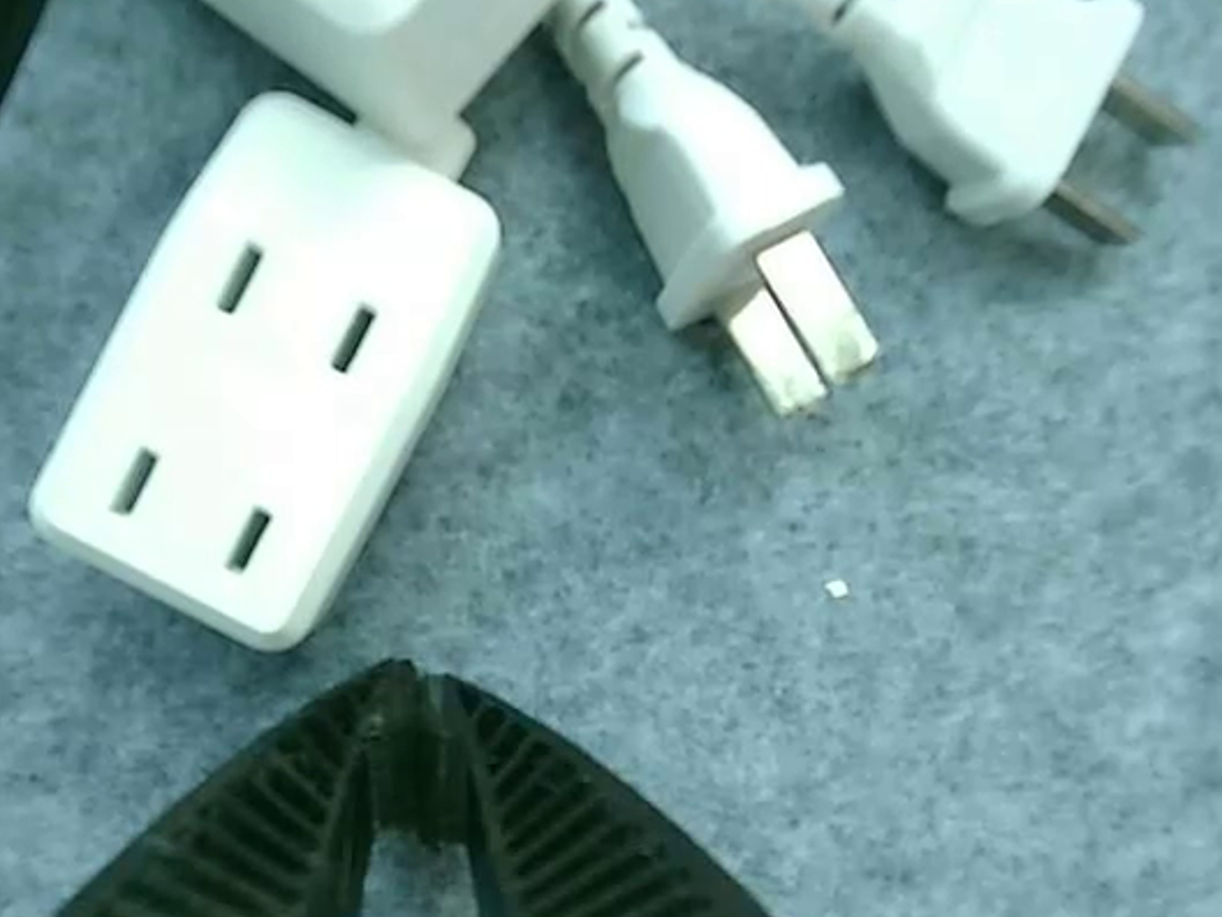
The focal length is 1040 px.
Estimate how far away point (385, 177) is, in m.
0.10
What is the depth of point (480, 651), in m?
0.12
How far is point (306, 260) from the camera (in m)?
0.10
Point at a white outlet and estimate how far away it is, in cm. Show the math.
Position in the image: (274, 371)
Endpoints: (158, 596), (388, 147)
Size in the image = sqrt((388 - 158)^2 + (596 - 147)^2) = 504 px
Real size ≈ 5.0 cm
Distance = focal length * real size / size in the image = 1040 * 5.0 / 504 = 10.3 cm
